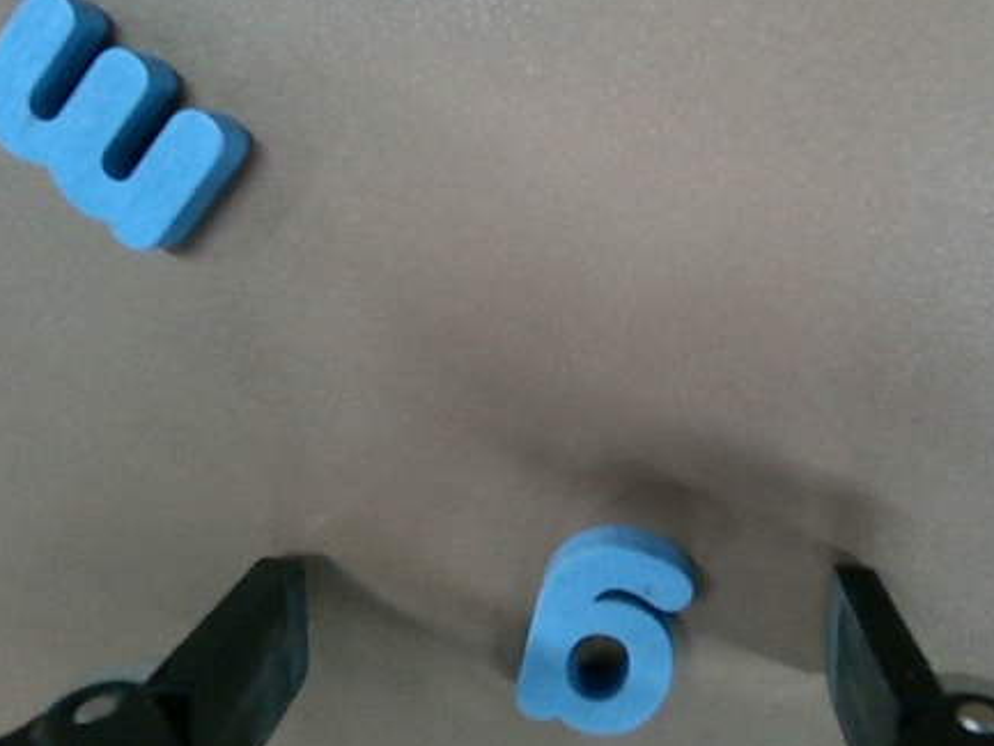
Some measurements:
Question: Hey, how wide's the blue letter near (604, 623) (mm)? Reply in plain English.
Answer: For the blue letter near (604, 623), the width is 22 millimeters.

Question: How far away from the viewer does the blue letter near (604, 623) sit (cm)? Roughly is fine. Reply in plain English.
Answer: The blue letter near (604, 623) appears at a camera distance of 14 centimeters.

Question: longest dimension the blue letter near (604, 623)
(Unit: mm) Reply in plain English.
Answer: The object referred to as the blue letter near (604, 623) is roughly 34 millimeters long.

